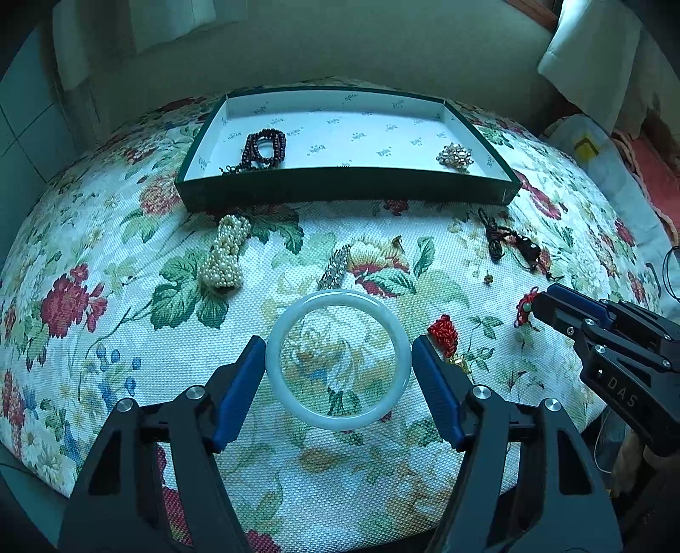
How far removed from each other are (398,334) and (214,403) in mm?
89

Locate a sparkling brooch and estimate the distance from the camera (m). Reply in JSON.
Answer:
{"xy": [455, 157], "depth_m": 0.258}

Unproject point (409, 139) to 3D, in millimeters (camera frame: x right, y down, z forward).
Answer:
(88, -171, 292)

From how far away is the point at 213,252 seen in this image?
0.162m

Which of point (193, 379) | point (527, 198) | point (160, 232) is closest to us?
point (193, 379)

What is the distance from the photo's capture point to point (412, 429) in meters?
0.129

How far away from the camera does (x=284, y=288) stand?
0.561 feet

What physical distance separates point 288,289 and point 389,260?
2.97 inches

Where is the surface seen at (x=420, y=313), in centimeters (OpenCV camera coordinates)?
(5.4, 2.6, 17.0)

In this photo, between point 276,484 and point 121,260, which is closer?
point 276,484

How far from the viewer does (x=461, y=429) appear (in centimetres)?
6.2

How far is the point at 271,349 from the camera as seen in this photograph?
0.381ft

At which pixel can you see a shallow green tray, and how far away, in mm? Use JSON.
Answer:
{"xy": [349, 185], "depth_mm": 205}

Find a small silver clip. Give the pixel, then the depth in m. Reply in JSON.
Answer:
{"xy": [336, 265], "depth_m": 0.175}

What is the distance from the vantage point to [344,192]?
0.695ft

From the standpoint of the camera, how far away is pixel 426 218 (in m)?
0.219

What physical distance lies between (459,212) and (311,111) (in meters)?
0.243

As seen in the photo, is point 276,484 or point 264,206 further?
point 264,206

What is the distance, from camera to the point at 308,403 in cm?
13.4

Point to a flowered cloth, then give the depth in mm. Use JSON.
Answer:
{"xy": [127, 341], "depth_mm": 136}

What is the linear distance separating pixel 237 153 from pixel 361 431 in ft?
0.913
